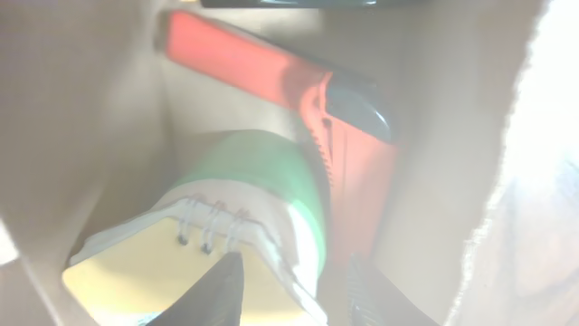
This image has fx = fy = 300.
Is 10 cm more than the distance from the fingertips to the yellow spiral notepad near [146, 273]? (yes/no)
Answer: Yes
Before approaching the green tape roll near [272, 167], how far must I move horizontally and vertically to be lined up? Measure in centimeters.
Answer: 0.8 left, then 0.9 up
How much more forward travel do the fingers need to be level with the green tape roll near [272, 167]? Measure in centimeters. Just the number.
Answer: 5.2
